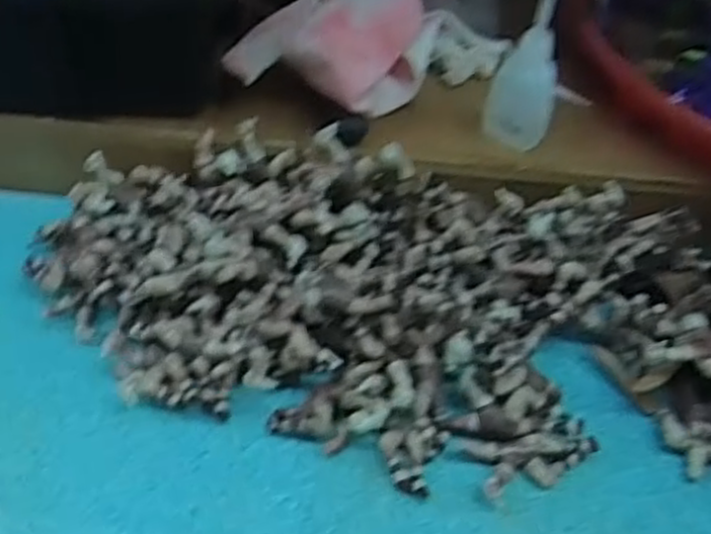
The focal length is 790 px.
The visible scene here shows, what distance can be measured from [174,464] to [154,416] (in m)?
0.029

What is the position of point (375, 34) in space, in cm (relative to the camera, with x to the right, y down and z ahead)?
(0.9, -12.5, 44.1)

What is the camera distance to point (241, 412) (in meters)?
0.403

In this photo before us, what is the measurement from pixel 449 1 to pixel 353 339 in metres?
0.230

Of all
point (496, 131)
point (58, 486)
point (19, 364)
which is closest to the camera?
point (58, 486)

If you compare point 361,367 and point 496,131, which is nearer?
point 361,367

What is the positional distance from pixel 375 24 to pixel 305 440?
224mm

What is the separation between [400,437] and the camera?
394 millimetres

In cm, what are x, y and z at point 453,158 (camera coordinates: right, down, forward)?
(5.3, -5.9, 45.5)

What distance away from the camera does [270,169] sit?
0.451 metres

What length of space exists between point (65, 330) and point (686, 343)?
0.320 meters

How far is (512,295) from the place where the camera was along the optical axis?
427 millimetres

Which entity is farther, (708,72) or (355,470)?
(708,72)

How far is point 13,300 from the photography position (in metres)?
0.441

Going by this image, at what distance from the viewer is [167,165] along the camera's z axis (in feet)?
1.530

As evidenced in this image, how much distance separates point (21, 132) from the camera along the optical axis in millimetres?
461

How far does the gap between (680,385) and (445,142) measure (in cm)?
17.7

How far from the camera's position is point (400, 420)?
1.303ft

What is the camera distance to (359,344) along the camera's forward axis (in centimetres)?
39.6

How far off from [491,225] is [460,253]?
0.025 m

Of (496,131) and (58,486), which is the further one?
(496,131)

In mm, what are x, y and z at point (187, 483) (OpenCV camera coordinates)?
(-83, 107, 380)

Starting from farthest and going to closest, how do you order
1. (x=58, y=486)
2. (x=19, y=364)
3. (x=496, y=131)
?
(x=496, y=131), (x=19, y=364), (x=58, y=486)
